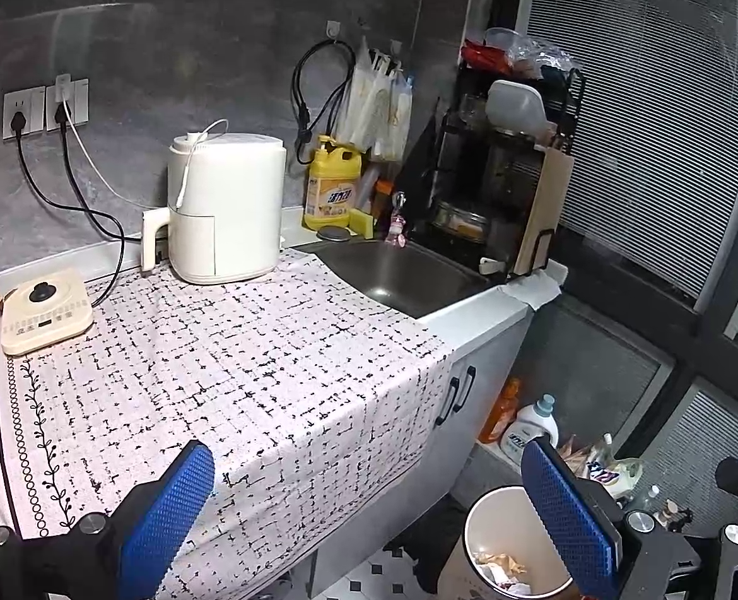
* **depth separation the white air fryer @ <224, 208> to pixel <457, 19>:** 254 mm
* **farther from camera (pixel <422, 477> vs pixel <404, 425>):** pixel <422, 477>
* **distance between the white air fryer @ <224, 208> and pixel <363, 239>:** 447 mm
* **range to pixel <605, 364>:** 945 mm
* **closer one (pixel <163, 313>, pixel <302, 419>):** pixel <302, 419>
* **depth to pixel <363, 239>:** 988 mm
